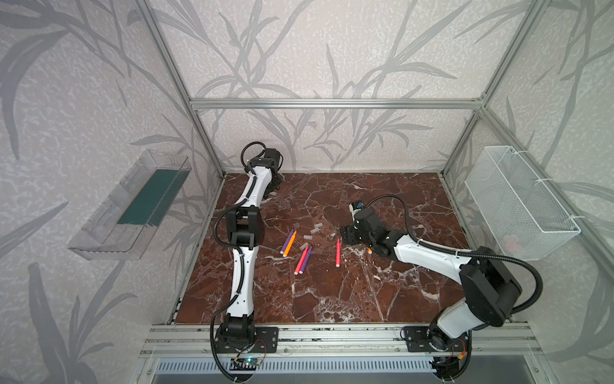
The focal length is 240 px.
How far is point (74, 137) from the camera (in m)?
0.539
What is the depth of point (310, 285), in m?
0.865
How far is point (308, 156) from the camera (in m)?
1.203
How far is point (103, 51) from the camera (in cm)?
61.4
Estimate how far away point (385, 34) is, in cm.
80.2
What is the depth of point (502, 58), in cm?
84.5
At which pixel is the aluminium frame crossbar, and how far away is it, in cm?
(468, 104), 96.9 cm
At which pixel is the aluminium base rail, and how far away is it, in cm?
(163, 340), 76.6 cm
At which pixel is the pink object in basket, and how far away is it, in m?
(511, 247), 0.738 m
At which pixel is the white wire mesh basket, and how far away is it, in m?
(530, 218), 0.625 m
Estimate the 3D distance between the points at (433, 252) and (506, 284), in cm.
14.0
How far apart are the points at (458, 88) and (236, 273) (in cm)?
105.6
